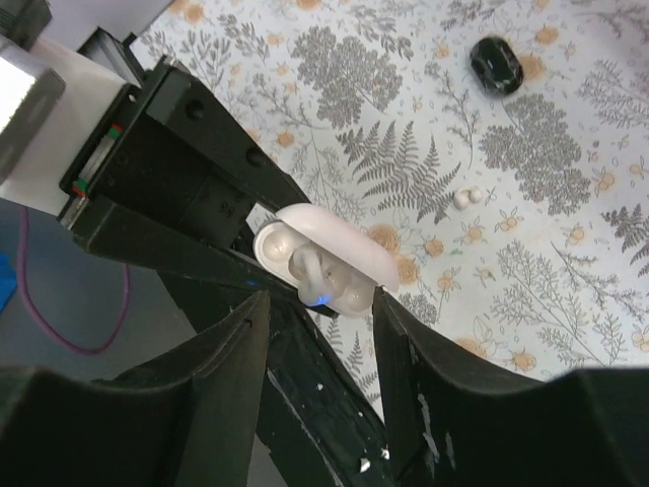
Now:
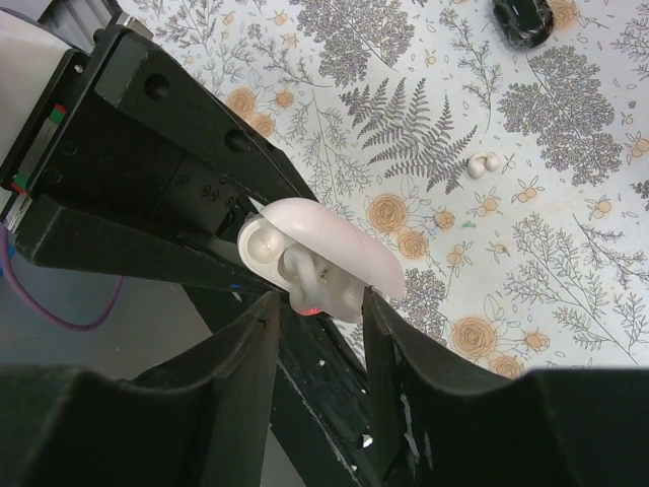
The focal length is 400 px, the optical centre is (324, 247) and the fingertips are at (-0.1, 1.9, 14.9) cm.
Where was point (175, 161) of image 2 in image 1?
[200, 179]
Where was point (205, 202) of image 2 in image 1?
[221, 217]
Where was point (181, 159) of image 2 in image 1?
[204, 177]
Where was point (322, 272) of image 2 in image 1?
[326, 273]
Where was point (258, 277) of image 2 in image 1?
[271, 275]
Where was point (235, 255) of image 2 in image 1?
[251, 256]
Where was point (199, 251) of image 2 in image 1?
[220, 251]
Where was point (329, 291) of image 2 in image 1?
[332, 289]
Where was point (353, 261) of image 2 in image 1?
[360, 258]
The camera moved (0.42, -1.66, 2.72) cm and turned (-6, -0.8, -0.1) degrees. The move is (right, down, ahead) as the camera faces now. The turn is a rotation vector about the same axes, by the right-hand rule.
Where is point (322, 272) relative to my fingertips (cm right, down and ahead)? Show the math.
Same point in image 1: (326, 273)
Lens distortion: small
With the camera's turn undone = (326, 273) rotated by (6, 0.8, 0.1) degrees = (332, 231)
Disparity in y = 231 - 272 = -41 px
Pixels from centre = 231 - 247 = -16 px
Depth = (focal length · move down - pixels from centre · move ahead) / disparity = (400 · (-1.66) - (-16) · 2.72) / (-41) = (-664 - (-43.52)) / (-41) = -620.48 / (-41) = 15.1 cm
Right of the camera = (x - centre x) · depth / focal length = (322 - 324) · 15.1 / 400 = -0.1 cm
Down from the camera = (y - centre y) · depth / focal length = (272 - 247) · 15.1 / 400 = 0.9 cm
Offset = (right, down, depth) - fingertips = (-0.1, 0.9, 15.1) - (-0.1, 1.9, 14.9) = (0.0, -1.0, 0.2) cm
Would the fingertips close on that exact spot? maybe
